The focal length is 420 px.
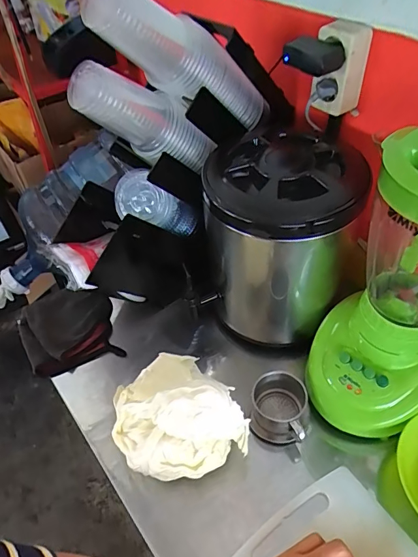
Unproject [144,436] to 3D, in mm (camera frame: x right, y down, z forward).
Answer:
(-81, 198, 523)

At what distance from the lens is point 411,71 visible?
1.816ft

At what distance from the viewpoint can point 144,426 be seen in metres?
0.530

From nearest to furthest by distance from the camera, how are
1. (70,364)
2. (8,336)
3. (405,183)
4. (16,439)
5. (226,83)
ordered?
(405,183) < (226,83) < (70,364) < (16,439) < (8,336)

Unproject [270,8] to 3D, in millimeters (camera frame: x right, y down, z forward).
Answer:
(90, -398, 613)

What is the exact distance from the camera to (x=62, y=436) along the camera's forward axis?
138.2cm

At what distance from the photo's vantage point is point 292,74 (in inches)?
25.69

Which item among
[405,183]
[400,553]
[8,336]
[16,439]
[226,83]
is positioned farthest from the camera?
[8,336]

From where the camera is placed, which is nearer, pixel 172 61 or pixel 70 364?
pixel 172 61

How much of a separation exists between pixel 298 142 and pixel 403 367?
34.2 cm

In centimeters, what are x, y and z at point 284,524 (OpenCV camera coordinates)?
(9.3, 30.4, 51.6)

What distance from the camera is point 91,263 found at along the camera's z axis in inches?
24.61

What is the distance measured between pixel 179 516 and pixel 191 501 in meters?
0.025

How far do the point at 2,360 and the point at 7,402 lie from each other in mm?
212

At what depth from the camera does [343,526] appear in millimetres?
504

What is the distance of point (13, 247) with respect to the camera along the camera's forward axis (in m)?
1.610

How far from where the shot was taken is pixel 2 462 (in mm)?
1362

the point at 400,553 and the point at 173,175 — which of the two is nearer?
the point at 400,553

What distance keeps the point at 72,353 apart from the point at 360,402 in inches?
17.70

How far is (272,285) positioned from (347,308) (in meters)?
0.119

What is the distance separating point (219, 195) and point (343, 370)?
29.8cm

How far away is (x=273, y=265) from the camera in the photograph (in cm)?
64.9

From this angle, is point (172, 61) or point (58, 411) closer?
point (172, 61)
